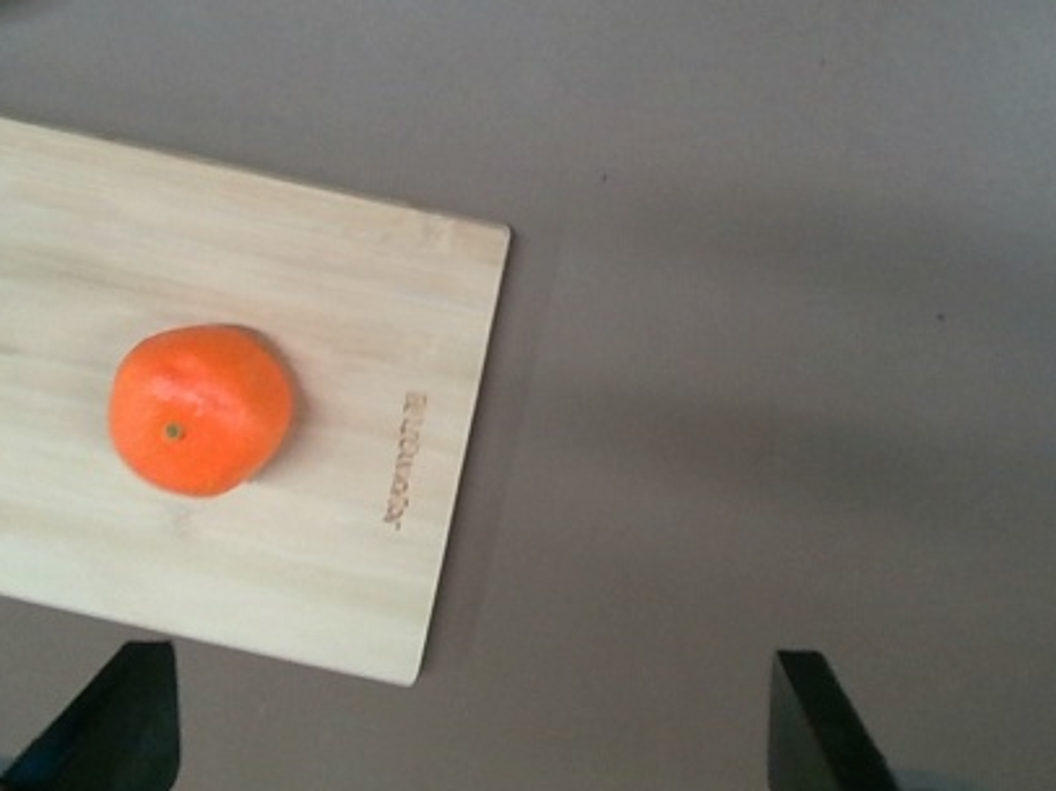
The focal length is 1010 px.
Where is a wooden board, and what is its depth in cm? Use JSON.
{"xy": [81, 245], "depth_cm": 45.9}
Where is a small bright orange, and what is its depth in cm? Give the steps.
Position in the image: (198, 396)
Edges: (110, 411), (292, 411)
Size in pixels = 292 - 110 = 182 px
Actual size: about 7.5 cm
Depth = focal length * actual size / size in pixels = 1010 * 7.5 / 182 = 41.6 cm
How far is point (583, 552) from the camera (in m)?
0.500
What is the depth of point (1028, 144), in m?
0.440
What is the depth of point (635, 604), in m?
0.506
